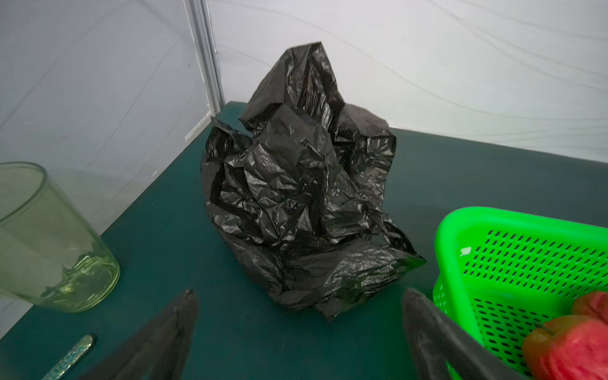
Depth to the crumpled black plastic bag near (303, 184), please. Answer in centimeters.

Looks like 24.7 centimeters.

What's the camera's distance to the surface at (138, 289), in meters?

I'd say 0.245 meters.

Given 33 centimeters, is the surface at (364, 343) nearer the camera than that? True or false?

true

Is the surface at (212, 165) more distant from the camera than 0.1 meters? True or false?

true

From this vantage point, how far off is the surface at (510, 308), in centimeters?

It's roughly 24.6 centimeters from the lens.

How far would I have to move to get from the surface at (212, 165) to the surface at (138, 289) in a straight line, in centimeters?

16.1 centimeters or so.

